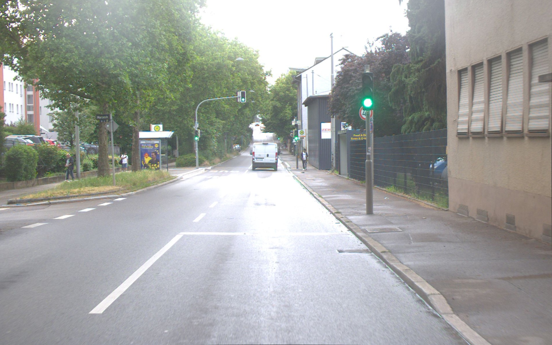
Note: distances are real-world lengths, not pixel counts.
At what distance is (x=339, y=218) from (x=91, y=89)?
20.2 m

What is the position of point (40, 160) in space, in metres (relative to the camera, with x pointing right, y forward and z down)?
(-11.73, 49.43, -0.41)

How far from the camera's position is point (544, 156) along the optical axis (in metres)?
15.2

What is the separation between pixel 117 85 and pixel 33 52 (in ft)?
15.1

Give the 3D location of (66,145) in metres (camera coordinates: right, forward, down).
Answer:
(-12.10, 57.48, -1.38)

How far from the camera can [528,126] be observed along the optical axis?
15863mm

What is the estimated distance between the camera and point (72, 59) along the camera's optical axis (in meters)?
35.6

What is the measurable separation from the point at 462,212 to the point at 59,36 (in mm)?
19543

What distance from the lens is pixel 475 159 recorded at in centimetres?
2046

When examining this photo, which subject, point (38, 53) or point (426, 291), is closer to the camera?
point (426, 291)

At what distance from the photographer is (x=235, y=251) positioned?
15.4 m

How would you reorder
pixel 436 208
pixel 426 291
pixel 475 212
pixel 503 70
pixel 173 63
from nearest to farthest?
pixel 426 291 → pixel 503 70 → pixel 475 212 → pixel 436 208 → pixel 173 63

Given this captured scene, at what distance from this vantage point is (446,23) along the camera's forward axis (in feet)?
84.1

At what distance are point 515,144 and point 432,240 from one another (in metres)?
2.62

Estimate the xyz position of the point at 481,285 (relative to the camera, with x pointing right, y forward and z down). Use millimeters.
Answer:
(2260, 10718, 1261)

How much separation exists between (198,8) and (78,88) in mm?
14434

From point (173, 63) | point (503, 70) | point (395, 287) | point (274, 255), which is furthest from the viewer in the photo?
point (173, 63)

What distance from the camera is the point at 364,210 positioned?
2408 cm

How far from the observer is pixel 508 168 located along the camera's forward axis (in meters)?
17.6

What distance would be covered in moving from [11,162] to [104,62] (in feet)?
48.4

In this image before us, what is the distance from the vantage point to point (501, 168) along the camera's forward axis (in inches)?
711

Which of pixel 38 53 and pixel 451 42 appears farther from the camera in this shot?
pixel 38 53
